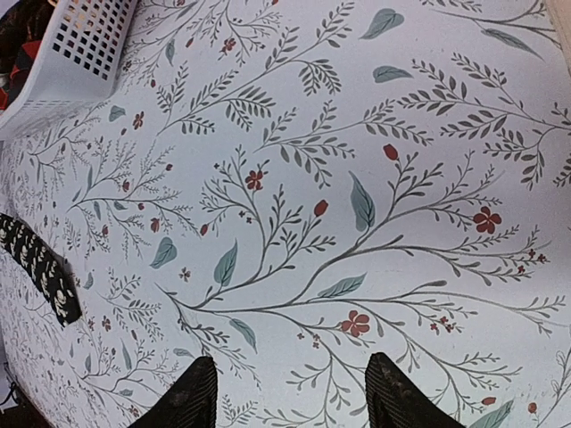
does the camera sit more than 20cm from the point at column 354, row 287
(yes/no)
no

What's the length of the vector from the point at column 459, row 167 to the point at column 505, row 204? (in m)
0.032m

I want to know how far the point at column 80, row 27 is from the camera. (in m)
0.197m

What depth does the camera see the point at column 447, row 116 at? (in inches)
5.7in

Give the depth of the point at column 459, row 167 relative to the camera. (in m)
0.141m

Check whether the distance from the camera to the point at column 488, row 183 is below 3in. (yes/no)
no

